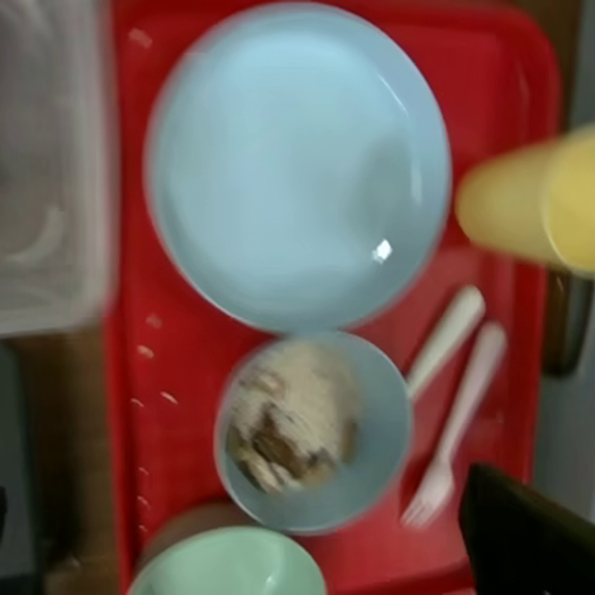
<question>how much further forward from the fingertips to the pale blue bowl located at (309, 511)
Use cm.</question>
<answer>About 16.3 cm</answer>
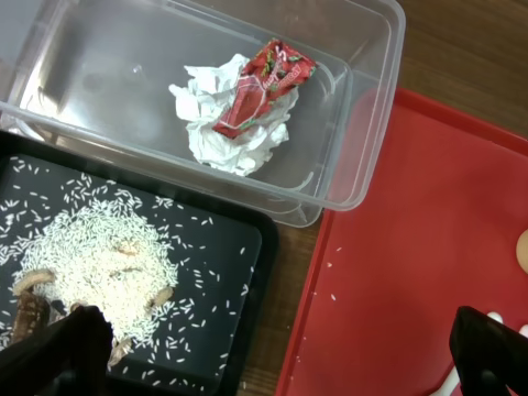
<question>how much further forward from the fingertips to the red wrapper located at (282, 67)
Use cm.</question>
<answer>About 30.5 cm</answer>
